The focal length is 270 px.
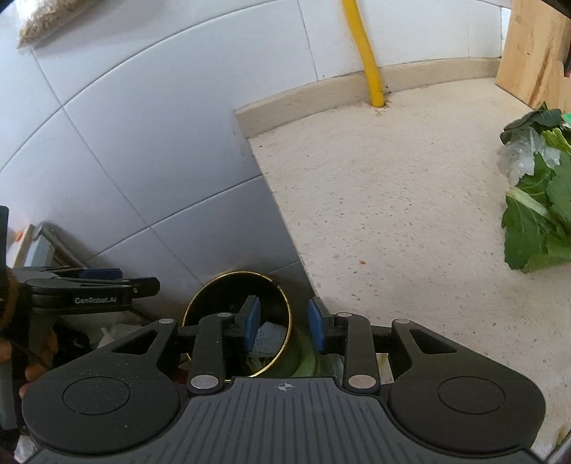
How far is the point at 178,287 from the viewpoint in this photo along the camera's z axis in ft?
1.738

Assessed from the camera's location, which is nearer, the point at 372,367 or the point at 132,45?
the point at 372,367

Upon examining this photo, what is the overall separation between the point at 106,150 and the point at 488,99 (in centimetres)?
57.1

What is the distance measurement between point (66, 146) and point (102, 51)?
0.140 metres

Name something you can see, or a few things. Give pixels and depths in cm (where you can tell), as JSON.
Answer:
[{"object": "beige stone counter", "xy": [410, 232], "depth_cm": 18.5}, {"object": "yellow pipe", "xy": [367, 53], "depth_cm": 26.6}, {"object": "wooden board", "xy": [535, 46]}]

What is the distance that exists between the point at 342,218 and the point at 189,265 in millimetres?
368

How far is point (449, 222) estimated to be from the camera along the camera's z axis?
0.591 feet

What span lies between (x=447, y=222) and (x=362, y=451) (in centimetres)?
19.1

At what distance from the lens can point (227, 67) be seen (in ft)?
0.883

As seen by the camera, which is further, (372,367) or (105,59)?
(105,59)

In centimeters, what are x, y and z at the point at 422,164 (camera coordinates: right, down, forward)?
(13.3, -7.5, 22.5)

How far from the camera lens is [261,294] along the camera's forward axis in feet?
1.896

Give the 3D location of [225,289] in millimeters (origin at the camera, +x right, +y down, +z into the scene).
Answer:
(-126, 102, 562)

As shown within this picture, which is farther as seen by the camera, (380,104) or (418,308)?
(380,104)

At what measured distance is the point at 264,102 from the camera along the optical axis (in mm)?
306

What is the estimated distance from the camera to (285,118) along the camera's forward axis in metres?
0.326

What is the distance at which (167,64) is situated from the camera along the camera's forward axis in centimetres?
24.2

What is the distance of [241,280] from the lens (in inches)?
21.62
